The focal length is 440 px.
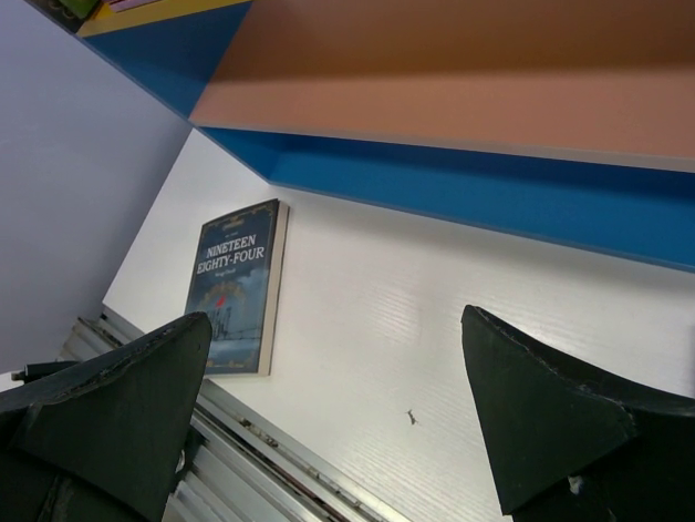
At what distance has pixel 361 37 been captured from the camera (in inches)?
14.26

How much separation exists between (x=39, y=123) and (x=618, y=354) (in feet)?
2.47

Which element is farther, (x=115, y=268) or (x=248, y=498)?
(x=115, y=268)

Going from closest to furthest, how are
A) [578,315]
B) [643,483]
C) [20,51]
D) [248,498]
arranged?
1. [643,483]
2. [578,315]
3. [248,498]
4. [20,51]

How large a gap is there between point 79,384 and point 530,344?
0.328ft

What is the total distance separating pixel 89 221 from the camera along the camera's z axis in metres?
0.70

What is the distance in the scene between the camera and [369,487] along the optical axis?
0.36m

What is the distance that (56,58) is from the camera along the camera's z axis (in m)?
0.62

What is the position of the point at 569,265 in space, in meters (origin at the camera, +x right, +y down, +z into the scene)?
(0.177, 0.004, 0.346)

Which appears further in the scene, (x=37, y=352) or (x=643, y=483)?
(x=37, y=352)

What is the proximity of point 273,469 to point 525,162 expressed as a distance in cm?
37.6

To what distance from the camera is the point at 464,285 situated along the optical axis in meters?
0.39

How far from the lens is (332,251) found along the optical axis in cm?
48.2

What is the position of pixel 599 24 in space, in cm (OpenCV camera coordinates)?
(14.4, -13.5, 24.8)

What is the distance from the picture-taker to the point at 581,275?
0.34 m

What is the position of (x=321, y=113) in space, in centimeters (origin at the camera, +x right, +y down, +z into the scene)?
(-2.1, -11.9, 35.4)

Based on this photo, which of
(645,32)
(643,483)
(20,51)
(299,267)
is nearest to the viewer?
(643,483)

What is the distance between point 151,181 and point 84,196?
0.11 metres

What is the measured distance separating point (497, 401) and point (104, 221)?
2.470ft

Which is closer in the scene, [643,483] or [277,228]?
[643,483]

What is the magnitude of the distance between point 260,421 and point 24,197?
1.607ft

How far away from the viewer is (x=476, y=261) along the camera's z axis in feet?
1.28

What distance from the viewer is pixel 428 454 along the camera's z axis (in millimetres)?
348
